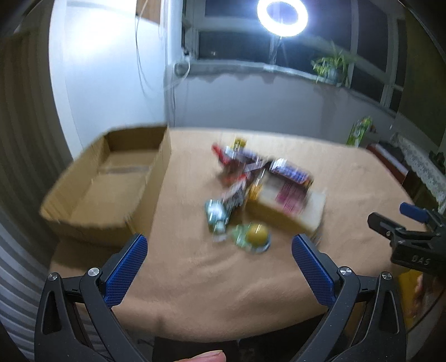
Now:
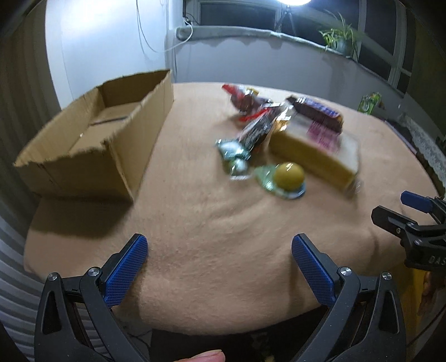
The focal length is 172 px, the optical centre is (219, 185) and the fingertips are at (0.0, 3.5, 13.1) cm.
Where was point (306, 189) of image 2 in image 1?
[271, 244]
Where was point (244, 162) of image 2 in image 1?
[223, 225]
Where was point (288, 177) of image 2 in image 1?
[256, 237]
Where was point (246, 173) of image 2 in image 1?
[224, 233]
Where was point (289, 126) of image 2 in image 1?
[262, 192]
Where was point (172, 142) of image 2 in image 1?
[170, 200]
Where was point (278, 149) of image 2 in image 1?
[252, 211]
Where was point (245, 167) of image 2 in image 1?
[223, 230]
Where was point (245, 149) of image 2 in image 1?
[226, 213]
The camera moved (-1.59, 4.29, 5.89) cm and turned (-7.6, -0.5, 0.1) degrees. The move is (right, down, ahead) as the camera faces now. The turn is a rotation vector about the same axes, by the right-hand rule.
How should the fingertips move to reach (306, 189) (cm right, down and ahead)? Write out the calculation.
Match in image 1: (271, 244)
Lens distortion: too large to triangulate
Estimated depth ~ 15.4 cm
Right of the camera ~ 8.5 cm
Down from the camera ~ 0.3 cm
From the fingertips = (right, down, depth) - fingertips = (8.5, 0.3, 15.4) - (0.0, 3.5, 13.1) = (8.5, -3.2, 2.3) cm
Between the fingers? no
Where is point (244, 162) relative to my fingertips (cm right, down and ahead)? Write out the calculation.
Match in image 1: (223, 225)
Lens distortion: small
Without the rotation = (223, 225) rotated by (7.6, 0.5, -0.1) degrees = (224, 202)
Parallax in y = 202 - 162 = 40 px
Pixels from centre = 202 - 185 = 17 px
Depth = (focal length * move down - pixels from centre * move ahead) / parallax = (172 * 4.29 - 17 * 5.89) / 40 = (737.88 - 100.13) / 40 = 637.75 / 40 = 15.9 cm
Right of the camera = (x - centre x) * depth / focal length = (244 - 219) * 15.9 / 172 = 2.3 cm
Down from the camera = (y - centre y) * depth / focal length = (162 - 185) * 15.9 / 172 = -2.1 cm
From the fingertips = (right, down, depth) - fingertips = (2.3, -2.1, 15.9) - (0.0, 3.5, 13.1) = (2.3, -5.6, 2.8) cm
Between the fingers? no
